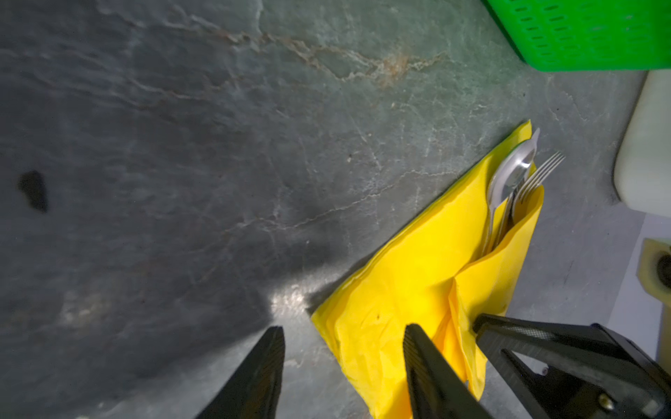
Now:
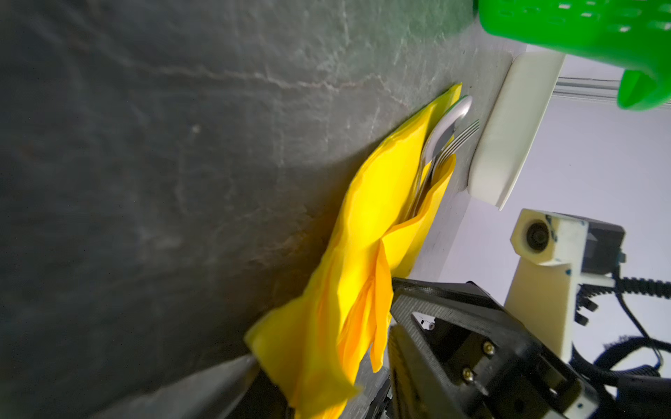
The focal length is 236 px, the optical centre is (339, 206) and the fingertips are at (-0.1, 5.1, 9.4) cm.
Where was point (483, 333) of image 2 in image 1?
[594, 383]
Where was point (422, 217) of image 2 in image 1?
[503, 249]
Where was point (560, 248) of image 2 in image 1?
out of view
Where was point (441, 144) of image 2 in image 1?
[512, 182]
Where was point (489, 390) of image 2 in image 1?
out of view
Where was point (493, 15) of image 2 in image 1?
[537, 57]
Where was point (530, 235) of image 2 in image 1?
[661, 270]
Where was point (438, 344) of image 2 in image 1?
[552, 390]
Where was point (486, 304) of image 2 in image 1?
[612, 352]
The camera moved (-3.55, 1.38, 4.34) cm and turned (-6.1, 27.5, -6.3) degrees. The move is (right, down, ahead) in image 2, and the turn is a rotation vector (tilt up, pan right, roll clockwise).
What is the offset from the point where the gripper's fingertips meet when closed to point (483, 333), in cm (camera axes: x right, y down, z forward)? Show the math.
In image 1: (594, 383)
Lens distortion: small
Without the rotation = (594, 383) rotated by (6.1, -27.5, 6.3) degrees = (405, 321)
Parallax in x = 405 − 483 = -78 px
Pixels from centre = 405 − 339 = 66 px
Depth = (focal length × move right − pixels from centre × move ahead) ÷ parallax = (236 × (-3.55) − 66 × 4.34) ÷ (-78) = (-837.8 − 286.44) ÷ (-78) = -1124.24 ÷ (-78) = 14.4 cm
Right of the camera ≈ 8.8 cm
Down from the camera ≈ 7.3 cm
Offset = (right, down, depth) − fingertips = (8.8, 7.3, 14.4) − (-0.1, 5.1, 9.4) = (8.9, 2.2, 5.0) cm
Between the fingers? no
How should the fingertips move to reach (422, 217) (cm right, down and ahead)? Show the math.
In image 1: (503, 249)
Lens distortion: small
Without the rotation = (503, 249) rotated by (6.1, -27.5, 6.3) degrees = (365, 227)
Parallax in x = 365 − 422 = -57 px
Pixels from centre = 365 − 339 = 26 px
Depth = (focal length × move right − pixels from centre × move ahead) ÷ parallax = (236 × (-3.55) − 26 × 4.34) ÷ (-57) = (-837.8 − 112.84) ÷ (-57) = -950.64 ÷ (-57) = 16.7 cm
Right of the camera = (x − centre x) × depth ÷ focal length = (422 − 339) × 16.7 ÷ 236 = 5.9 cm
Down from the camera = (y − centre y) × depth ÷ focal length = (217 − 206) × 16.7 ÷ 236 = 0.8 cm
Offset = (right, down, depth) − fingertips = (5.9, 0.8, 16.7) − (-0.1, 5.1, 9.4) = (6.0, -4.3, 7.3) cm
Between the fingers? no
